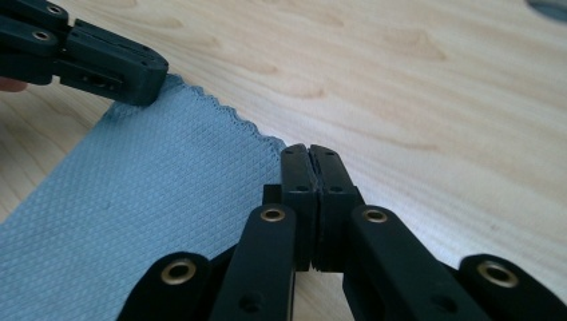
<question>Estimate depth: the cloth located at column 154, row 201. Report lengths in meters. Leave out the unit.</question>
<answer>0.104</answer>
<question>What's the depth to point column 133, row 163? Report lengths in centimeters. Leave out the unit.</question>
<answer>11.5</answer>
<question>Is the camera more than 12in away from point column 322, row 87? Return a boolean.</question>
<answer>False</answer>
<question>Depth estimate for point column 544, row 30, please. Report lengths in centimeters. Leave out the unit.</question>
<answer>17.7</answer>
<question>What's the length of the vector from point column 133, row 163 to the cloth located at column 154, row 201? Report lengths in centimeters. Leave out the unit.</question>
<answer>2.2</answer>
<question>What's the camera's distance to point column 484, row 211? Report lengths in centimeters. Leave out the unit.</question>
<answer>12.7</answer>
